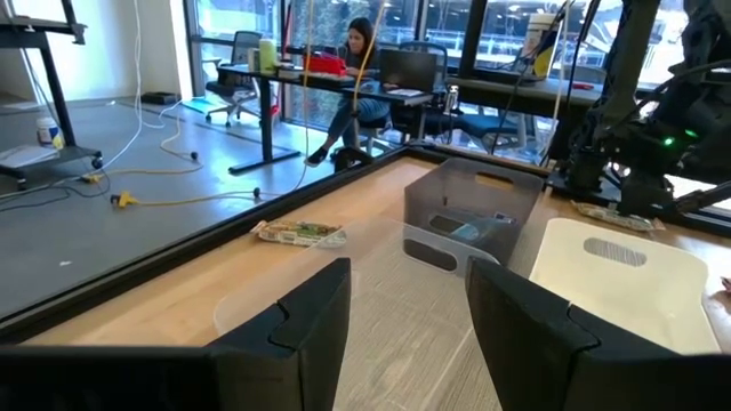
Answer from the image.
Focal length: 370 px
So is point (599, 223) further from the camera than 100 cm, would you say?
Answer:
Nope
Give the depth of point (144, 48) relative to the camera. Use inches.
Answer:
Around 166.6 in.
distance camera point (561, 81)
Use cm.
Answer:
About 102.3 cm.
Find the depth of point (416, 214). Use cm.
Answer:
The depth is 47.0 cm.
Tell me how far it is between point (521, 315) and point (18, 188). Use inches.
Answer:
Somewhere around 125.3 in.
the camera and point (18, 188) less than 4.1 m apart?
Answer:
Yep
